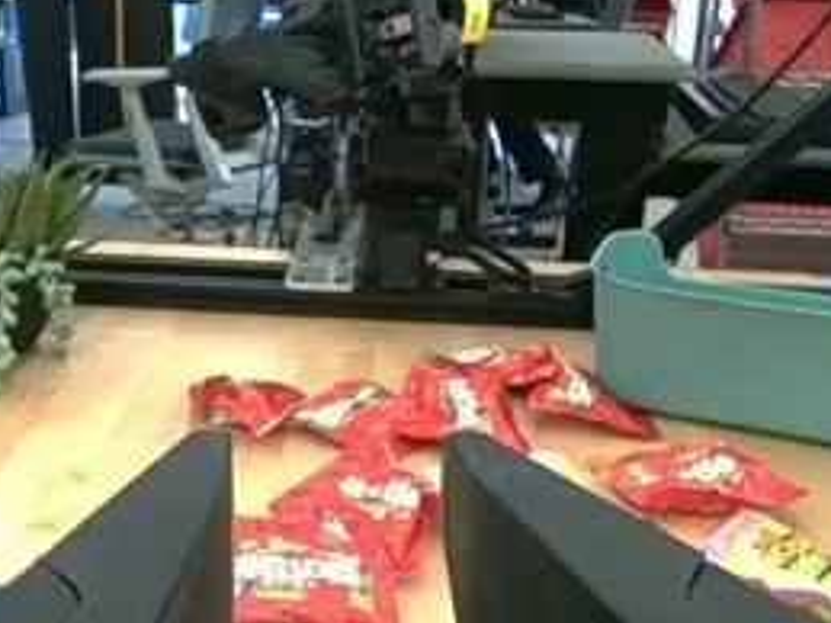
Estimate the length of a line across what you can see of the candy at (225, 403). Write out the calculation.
True size ≈ 5.8 cm
Opposite edges: (189, 399), (291, 412)
Size in pixels = √((291 - 189)² + (412 - 399)²) = 103 px
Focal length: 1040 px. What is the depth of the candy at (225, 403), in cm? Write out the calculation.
Depth = focal length · true size / size in pixels = 1040 · 5.8 / 103 = 58.6 cm
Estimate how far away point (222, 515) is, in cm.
8.5
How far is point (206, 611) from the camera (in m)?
0.081
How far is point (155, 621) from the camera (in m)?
0.064
